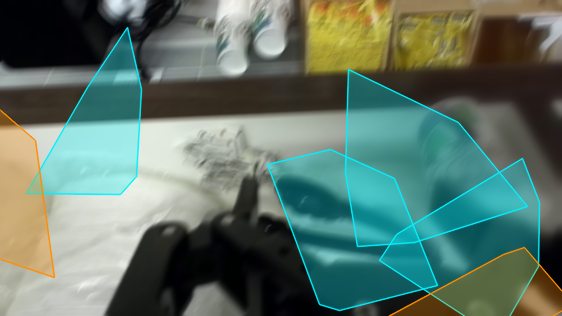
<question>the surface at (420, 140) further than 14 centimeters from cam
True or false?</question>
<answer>true</answer>
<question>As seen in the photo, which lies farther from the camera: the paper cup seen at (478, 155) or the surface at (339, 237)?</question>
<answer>the surface at (339, 237)</answer>
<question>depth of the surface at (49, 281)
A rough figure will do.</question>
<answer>approximately 30 centimeters</answer>
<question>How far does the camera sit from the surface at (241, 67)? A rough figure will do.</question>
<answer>approximately 65 centimeters</answer>
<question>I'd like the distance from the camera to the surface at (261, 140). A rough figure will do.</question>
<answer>approximately 35 centimeters</answer>
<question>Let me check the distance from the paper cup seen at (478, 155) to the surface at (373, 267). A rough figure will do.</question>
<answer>approximately 21 centimeters</answer>
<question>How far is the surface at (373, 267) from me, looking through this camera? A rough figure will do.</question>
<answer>approximately 9 centimeters</answer>
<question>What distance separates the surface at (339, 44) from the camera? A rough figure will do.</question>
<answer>approximately 62 centimeters</answer>
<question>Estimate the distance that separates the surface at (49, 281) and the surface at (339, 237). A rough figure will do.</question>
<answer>approximately 31 centimeters</answer>
